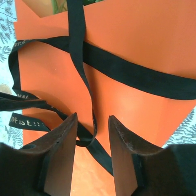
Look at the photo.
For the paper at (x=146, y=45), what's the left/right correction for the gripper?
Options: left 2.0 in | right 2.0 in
right 2.0 in
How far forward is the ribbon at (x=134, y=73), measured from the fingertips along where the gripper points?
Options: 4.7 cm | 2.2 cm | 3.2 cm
4.7 cm
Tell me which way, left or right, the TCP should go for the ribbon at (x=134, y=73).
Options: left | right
right
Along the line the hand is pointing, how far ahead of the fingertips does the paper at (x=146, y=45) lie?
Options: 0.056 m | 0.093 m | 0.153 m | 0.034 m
0.056 m
